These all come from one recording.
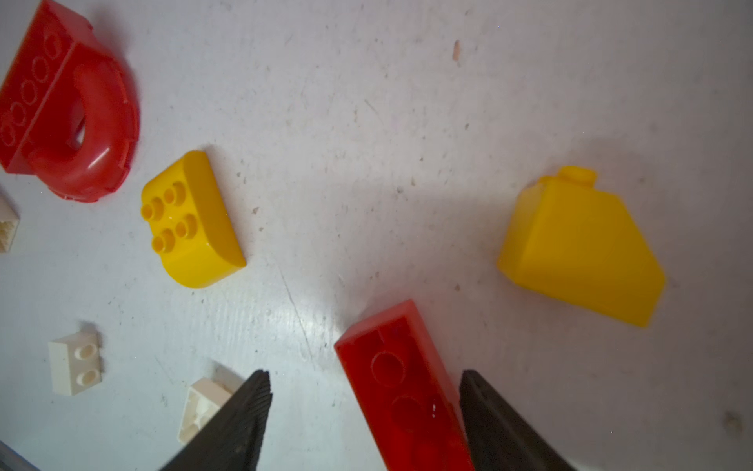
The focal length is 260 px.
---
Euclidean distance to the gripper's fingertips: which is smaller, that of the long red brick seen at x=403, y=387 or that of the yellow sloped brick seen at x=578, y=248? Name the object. long red brick
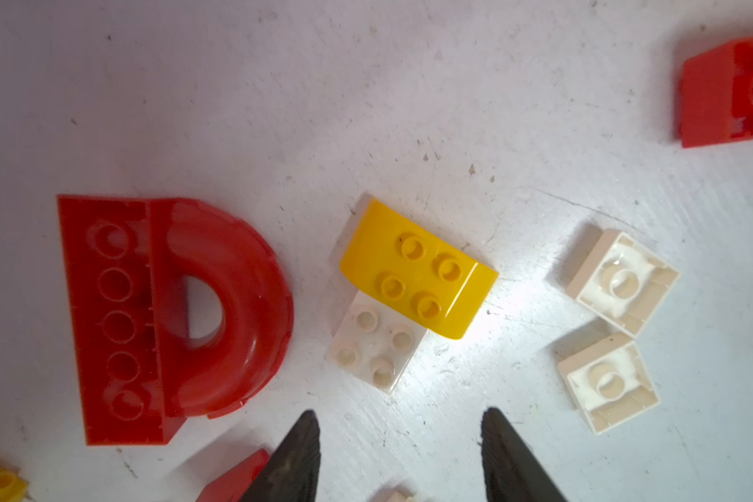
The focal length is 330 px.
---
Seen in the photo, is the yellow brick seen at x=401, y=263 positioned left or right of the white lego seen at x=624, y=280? left
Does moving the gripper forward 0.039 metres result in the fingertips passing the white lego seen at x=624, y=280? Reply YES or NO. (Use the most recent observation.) NO
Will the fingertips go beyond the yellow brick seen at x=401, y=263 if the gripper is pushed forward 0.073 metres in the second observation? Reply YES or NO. YES
